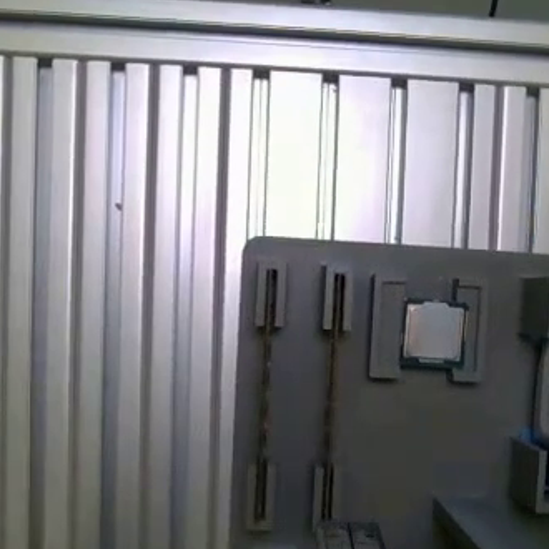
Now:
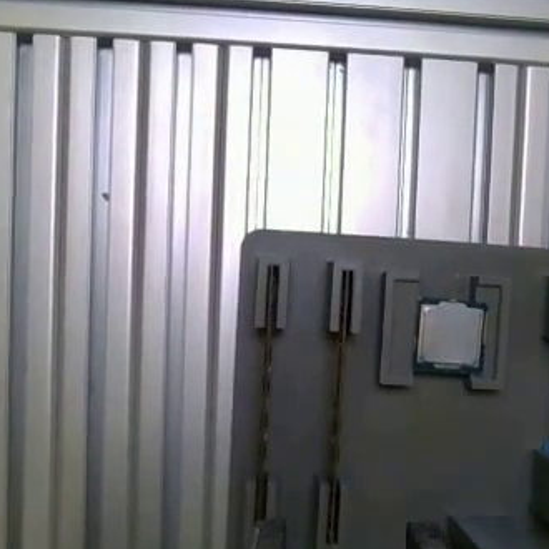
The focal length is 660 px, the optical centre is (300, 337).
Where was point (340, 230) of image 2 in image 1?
[333, 236]
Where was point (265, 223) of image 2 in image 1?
[264, 230]
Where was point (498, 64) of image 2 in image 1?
[477, 84]
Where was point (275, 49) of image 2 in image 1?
[273, 71]
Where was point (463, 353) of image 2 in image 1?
[445, 348]
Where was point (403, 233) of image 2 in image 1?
[391, 236]
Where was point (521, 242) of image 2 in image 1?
[499, 244]
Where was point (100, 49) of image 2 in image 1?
[113, 72]
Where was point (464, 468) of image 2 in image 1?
[448, 454]
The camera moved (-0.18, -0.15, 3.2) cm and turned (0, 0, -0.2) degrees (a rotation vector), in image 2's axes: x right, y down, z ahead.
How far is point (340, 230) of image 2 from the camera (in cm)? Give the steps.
Match in image 1: (333, 236)
Lens distortion: small
With the camera's turn undone = (333, 236) rotated by (0, 0, 0.2) degrees = (333, 236)
Disparity in x = 333 - 340 = -7 px, too small to triangulate
Depth ≈ 34.2 cm
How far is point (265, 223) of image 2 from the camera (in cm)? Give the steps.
Match in image 1: (264, 230)
Lens distortion: small
With the camera's turn undone = (264, 230) rotated by (0, 0, 0.2) degrees = (264, 230)
Disparity in y = 230 - 223 = 7 px, too small to triangulate
Depth ≈ 33.9 cm
